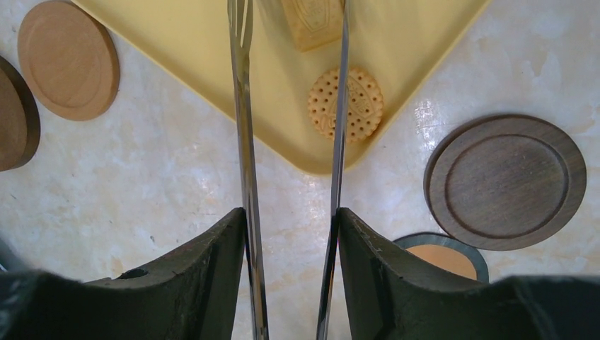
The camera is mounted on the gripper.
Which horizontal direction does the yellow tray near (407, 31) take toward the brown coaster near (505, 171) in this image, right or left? Right
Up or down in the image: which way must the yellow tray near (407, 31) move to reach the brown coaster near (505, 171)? Down
